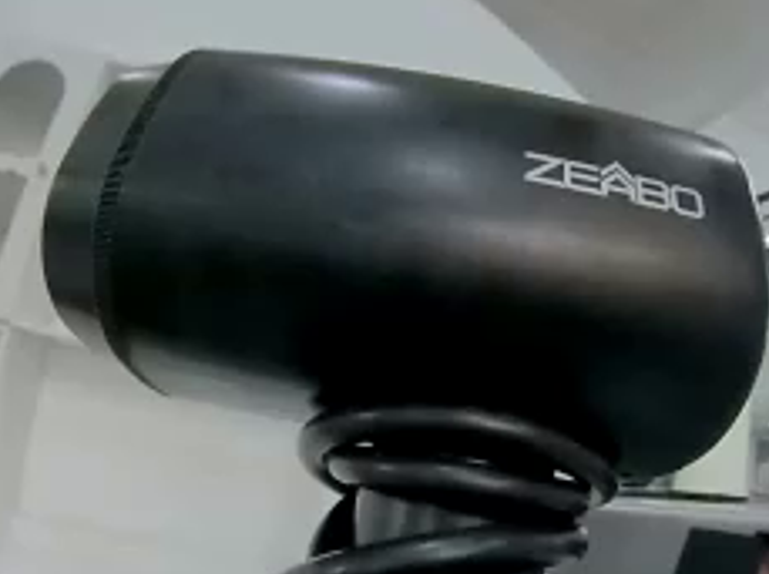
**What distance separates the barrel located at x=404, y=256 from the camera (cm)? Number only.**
8.4

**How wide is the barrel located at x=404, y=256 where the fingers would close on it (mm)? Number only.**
65

